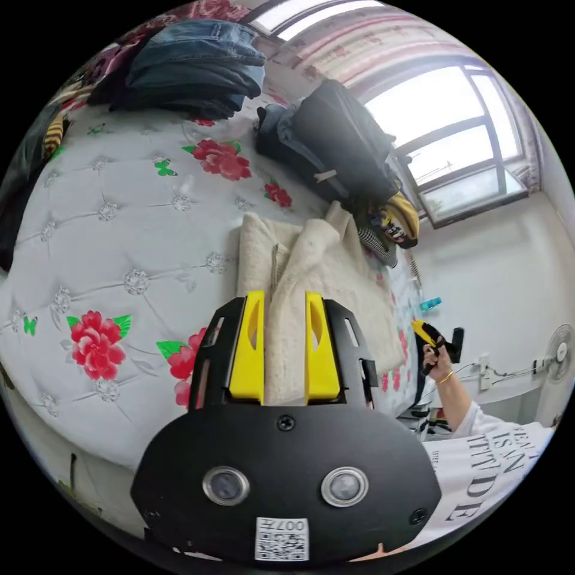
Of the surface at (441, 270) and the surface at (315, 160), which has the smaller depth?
The surface at (315, 160)
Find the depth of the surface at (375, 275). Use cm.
84 centimeters
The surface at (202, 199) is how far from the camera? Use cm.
31 centimeters
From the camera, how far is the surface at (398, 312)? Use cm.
101 centimeters
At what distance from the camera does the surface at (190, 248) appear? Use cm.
27 centimeters
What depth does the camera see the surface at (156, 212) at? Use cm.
24 centimeters
